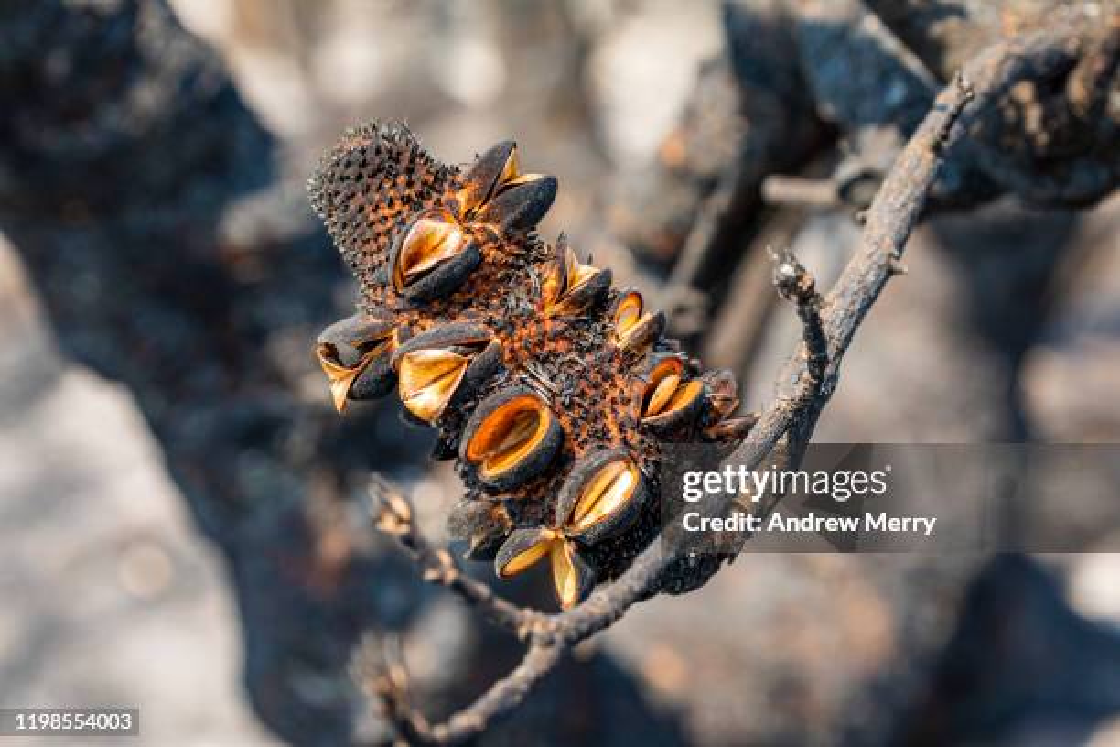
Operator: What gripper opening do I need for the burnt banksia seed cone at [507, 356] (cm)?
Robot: approximately 6.8 centimeters
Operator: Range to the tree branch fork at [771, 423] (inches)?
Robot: approximately 14.7 inches
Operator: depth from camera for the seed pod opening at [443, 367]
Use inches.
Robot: approximately 14.6 inches
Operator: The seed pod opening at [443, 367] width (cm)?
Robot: approximately 1.6 centimeters
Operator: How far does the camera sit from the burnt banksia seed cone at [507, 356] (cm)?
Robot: approximately 37.8 centimeters
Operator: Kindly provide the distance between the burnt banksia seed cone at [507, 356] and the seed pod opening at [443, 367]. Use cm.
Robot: approximately 1.5 centimeters
